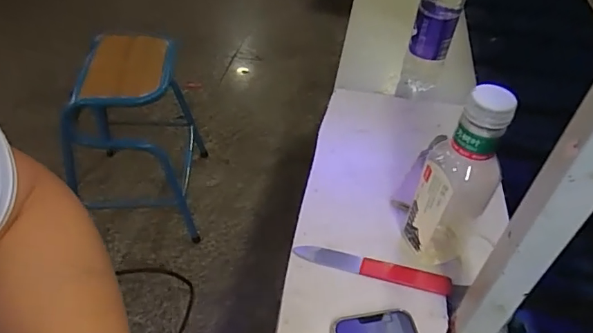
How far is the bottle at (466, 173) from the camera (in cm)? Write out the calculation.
Edges: (508, 90), (415, 253)
Physical span parallel to the image plane ≈ 18.9 cm
Span in the image = sqrt((508 - 415)^2 + (253 - 90)^2) = 188 px
Focal length ≈ 470 px
Distance from the camera = focal length * physical span / span in the image = 470 * 18.9 / 188 = 47.2 cm
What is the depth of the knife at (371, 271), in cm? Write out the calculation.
Edges: (293, 247), (451, 288)
Physical span parallel to the image plane ≈ 17.7 cm
Span in the image = sqrt((451 - 293)^2 + (288 - 247)^2) = 163 px
Distance from the camera = focal length * physical span / span in the image = 470 * 17.7 / 163 = 51.0 cm
